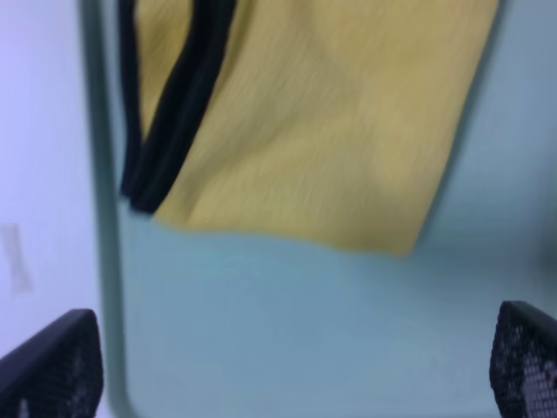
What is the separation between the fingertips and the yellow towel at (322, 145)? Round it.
~15 cm
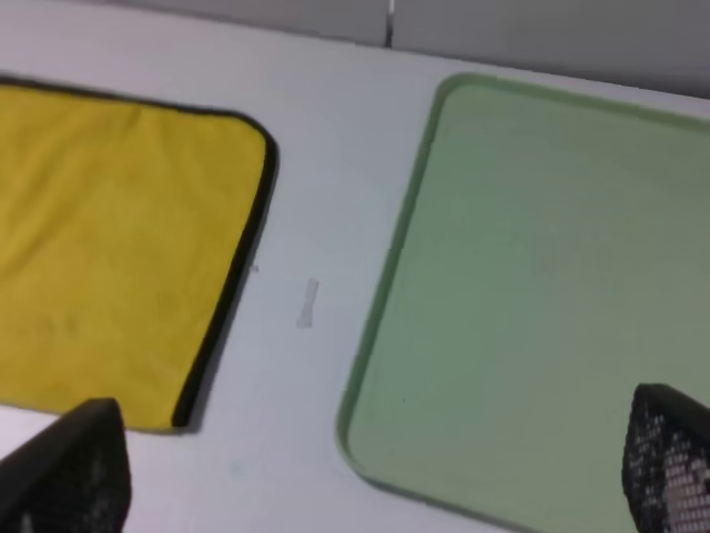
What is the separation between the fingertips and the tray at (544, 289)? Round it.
~40 cm
